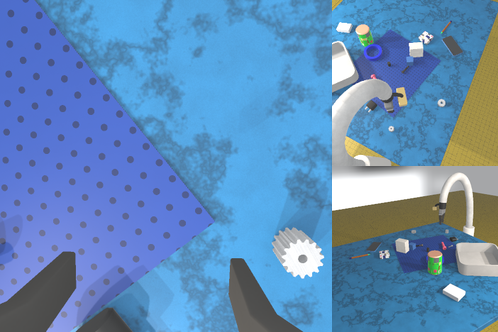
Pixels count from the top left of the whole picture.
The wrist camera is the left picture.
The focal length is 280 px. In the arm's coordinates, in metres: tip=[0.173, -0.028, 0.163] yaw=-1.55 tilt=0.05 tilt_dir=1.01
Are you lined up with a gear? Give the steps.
Gear: pixel (294, 247)
Going straight down, the gripper lands at: (174, 205)
Gap right in the image: about 0.079 m
Gap up in the image: about -0.019 m
Image right, in the arm's axes = (cos(yaw), sin(yaw)) = (cos(-1.55), sin(-1.55)) = (0.021, -1.000)
Image up, in the arm's axes = (-sin(yaw), cos(yaw)) = (1.000, 0.021)
Move = gap right * image right + gap up * image up = 0.079 * (0.021, -1.000) + (-0.019) * (1.000, 0.021) = (-0.017, -0.079) m
New position = tip + move = (0.173, -0.028) + (-0.017, -0.079) = (0.156, -0.107) m
Length of the move = sqrt((-0.017)^2 + (-0.079)^2) = 0.081 m
Lined up (within 0.02 m)? 0.081 >= 0.02, so no
